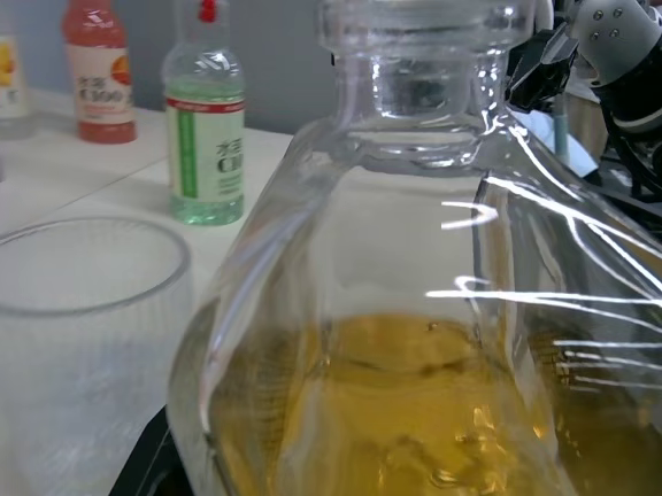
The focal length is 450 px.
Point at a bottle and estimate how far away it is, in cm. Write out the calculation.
Location: (202, 74)
Opposite edges: (167, 112), (243, 112)
Size in the image = 243 - 167 = 76 px
Actual size: about 5.7 cm
Depth = focal length * actual size / size in the image = 450 * 5.7 / 76 = 33.8 cm
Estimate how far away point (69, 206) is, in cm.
37.9
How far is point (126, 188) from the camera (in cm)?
42.5
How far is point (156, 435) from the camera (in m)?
0.07
